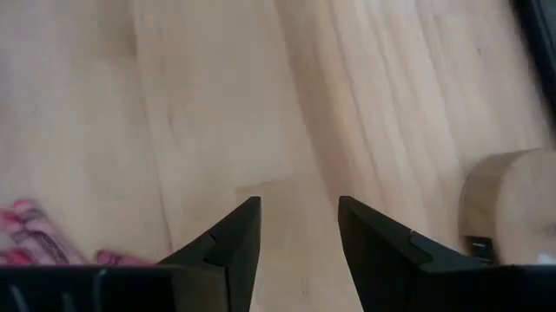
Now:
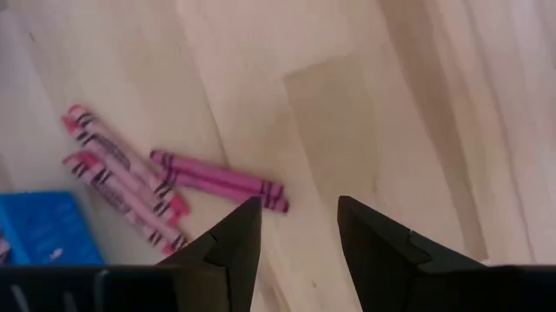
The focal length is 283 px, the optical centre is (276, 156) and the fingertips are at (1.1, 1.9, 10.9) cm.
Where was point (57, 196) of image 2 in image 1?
out of view
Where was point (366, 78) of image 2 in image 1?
[301, 195]
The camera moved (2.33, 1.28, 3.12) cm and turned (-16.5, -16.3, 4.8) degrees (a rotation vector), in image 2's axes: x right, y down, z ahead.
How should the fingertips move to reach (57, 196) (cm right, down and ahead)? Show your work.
Match in image 1: out of view, so can't triangulate
Depth by eye ≈ 16.1 cm
Right of the camera = (x − centre x) × depth ÷ focal length = (57 − 276) × 16.1 ÷ 283 = -12.5 cm
Down from the camera = (y − centre y) × depth ÷ focal length = (196 − 156) × 16.1 ÷ 283 = 2.3 cm
From the fingertips = (right, down, depth) − fingertips = (-12.5, 2.3, 16.1) − (1.1, 1.9, 10.9) = (-13.6, 0.4, 5.2) cm
Is that point where the fingertips would close? no
